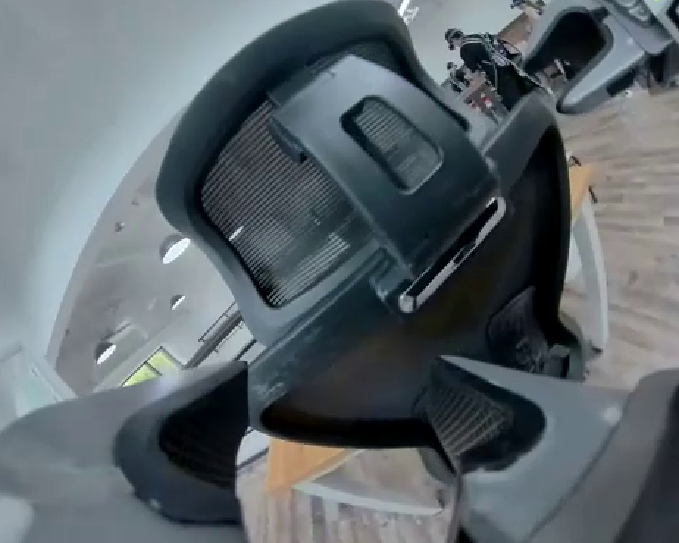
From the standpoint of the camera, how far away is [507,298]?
0.276 m

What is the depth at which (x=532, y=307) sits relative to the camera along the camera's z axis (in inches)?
11.85

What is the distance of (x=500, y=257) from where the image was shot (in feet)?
0.786

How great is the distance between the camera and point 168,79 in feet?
2.890

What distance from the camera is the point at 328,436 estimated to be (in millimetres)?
248

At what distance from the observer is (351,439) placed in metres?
0.260

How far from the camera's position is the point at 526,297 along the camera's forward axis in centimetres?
29.0

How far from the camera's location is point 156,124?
3.122 feet

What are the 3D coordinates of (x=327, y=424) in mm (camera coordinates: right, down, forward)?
(-14, 194, 254)

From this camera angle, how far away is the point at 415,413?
307 millimetres

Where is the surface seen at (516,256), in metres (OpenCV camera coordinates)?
(0.233, -0.015, 0.250)
